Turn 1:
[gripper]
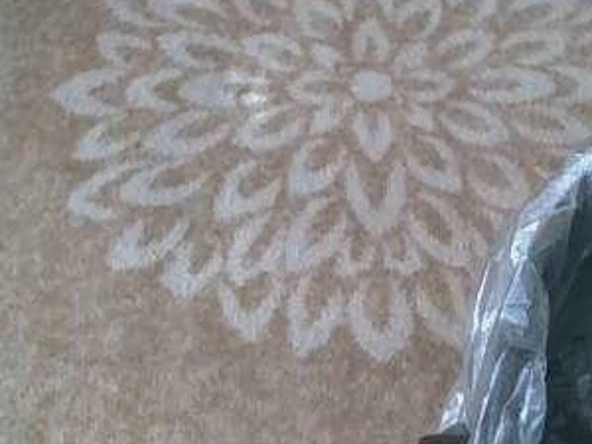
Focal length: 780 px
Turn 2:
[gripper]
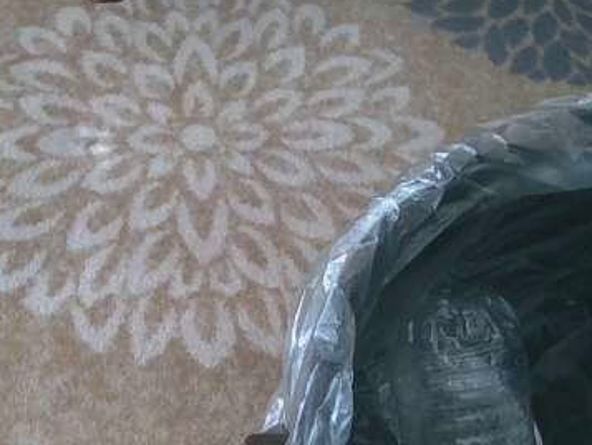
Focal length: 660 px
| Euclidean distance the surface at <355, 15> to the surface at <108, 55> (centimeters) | 26.1 |
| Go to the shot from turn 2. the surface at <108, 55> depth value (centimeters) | 64.5 |
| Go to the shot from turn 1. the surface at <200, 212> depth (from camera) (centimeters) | 54.9 |
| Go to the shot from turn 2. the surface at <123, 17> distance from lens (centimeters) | 67.7 |
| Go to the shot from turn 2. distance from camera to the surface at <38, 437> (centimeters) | 43.0 |
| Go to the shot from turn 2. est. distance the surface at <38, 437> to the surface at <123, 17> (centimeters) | 43.3 |
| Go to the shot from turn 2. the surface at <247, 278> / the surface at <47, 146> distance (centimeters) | 21.8 |
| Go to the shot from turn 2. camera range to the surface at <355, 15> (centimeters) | 71.9 |
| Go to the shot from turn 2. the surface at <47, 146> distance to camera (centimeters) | 57.3 |
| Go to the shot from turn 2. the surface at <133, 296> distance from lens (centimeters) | 50.1 |
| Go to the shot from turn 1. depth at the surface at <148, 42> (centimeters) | 63.3 |
